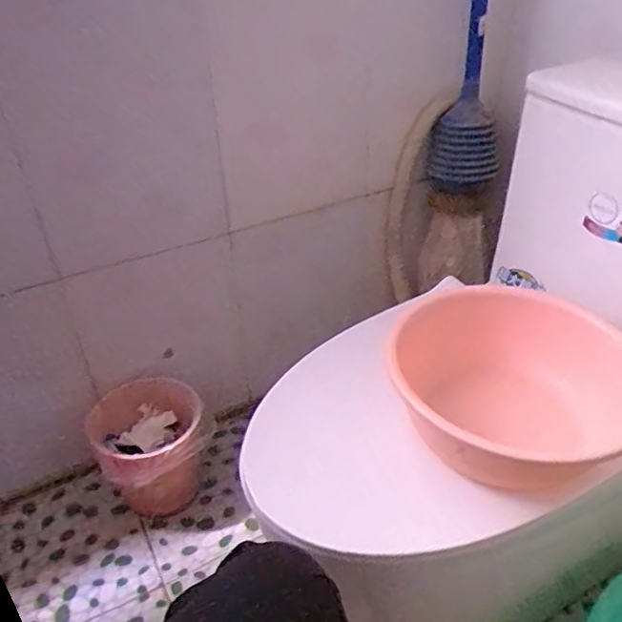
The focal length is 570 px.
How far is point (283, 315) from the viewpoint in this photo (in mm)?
1371

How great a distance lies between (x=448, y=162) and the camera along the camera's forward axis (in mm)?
1158

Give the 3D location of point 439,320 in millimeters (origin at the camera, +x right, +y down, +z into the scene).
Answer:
(168, 12, 752)

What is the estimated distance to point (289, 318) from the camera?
1373 millimetres

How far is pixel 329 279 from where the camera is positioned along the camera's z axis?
1.31 m

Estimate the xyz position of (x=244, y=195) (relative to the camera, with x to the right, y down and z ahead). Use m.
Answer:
(-0.125, -0.219, 1.087)

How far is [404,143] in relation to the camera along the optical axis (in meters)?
1.15

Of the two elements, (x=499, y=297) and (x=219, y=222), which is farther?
(x=219, y=222)

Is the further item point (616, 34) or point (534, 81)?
point (616, 34)

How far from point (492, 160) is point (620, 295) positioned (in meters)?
0.49

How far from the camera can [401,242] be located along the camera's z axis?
4.184ft

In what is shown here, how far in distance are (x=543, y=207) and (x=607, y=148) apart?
0.15 metres

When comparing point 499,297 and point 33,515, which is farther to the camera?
point 33,515

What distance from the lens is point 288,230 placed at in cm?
118.9

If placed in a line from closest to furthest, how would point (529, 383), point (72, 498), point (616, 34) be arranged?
point (529, 383)
point (616, 34)
point (72, 498)

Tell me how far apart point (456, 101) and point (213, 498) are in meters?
0.92

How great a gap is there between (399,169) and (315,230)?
0.21m

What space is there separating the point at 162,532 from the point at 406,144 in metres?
0.89

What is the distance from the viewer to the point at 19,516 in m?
1.16

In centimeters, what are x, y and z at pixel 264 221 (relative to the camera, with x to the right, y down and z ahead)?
(-9.2, -17.8, 114.4)

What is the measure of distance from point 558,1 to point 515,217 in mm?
377

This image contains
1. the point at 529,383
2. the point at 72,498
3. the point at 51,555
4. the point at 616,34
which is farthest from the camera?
the point at 72,498

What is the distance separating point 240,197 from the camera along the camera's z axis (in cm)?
108.2
